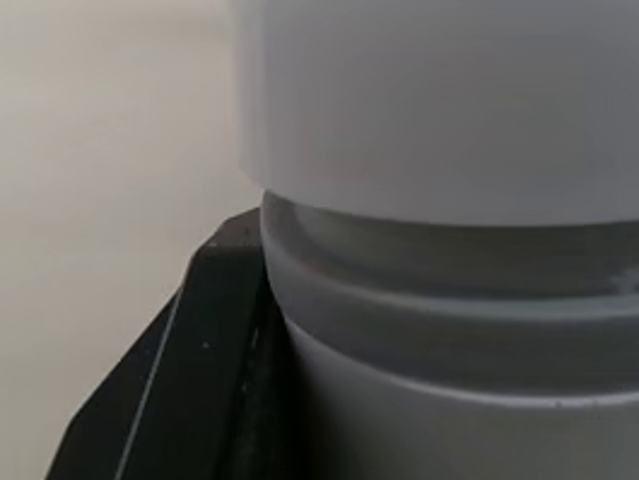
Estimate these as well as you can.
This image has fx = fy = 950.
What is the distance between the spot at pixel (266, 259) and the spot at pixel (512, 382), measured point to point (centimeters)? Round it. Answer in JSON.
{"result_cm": 2}

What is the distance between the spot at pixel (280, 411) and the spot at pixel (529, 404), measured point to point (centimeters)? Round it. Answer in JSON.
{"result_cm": 2}

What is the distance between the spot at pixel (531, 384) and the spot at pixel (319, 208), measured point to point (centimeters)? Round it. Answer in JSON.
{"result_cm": 2}

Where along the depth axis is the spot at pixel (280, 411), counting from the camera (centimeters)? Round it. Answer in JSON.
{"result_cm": 7}

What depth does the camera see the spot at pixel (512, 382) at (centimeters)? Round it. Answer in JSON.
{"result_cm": 6}

